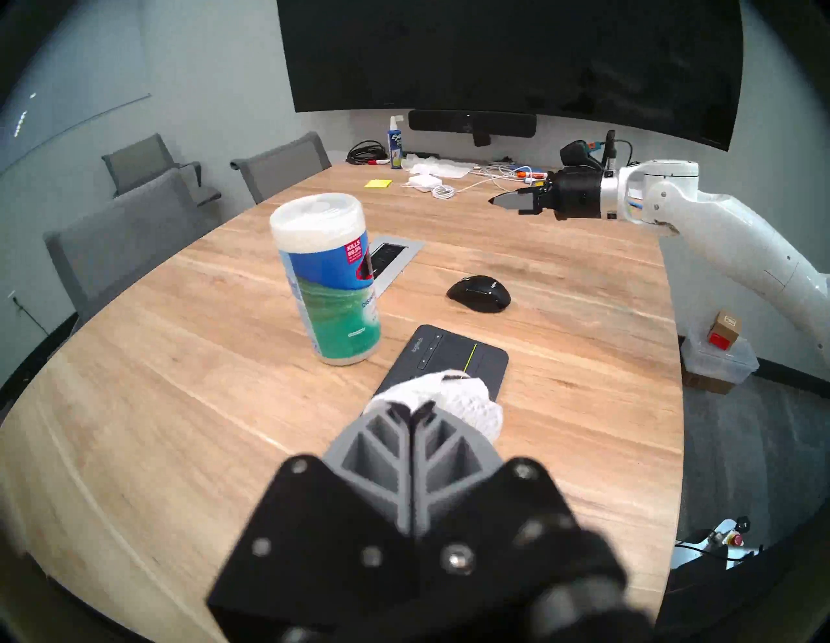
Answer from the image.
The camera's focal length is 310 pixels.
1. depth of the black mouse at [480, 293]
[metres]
About 0.512 metres.
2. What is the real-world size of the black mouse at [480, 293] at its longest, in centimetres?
Looks like 9.0 centimetres.
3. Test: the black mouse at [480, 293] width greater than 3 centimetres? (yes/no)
Yes.
